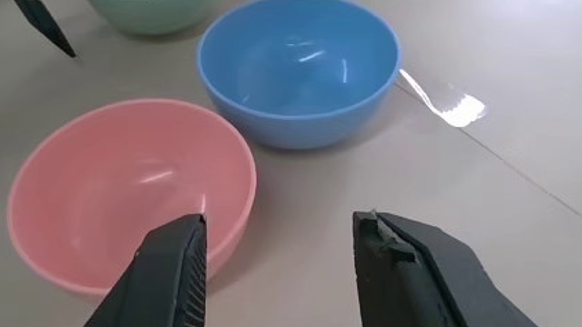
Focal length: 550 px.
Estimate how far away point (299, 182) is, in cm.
35.2
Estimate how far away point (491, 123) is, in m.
0.377
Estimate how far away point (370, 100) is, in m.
0.311
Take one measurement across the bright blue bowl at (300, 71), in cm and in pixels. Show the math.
Actual size ≈ 12.4 cm
Endpoints: (200, 71), (397, 71)
Apparent size = 397 - 200 = 197 px
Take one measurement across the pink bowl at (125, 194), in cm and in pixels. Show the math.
Actual size ≈ 12.5 cm
Endpoints: (8, 215), (255, 173)
Apparent size = √((255 - 8)² + (215 - 173)²) = 251 px
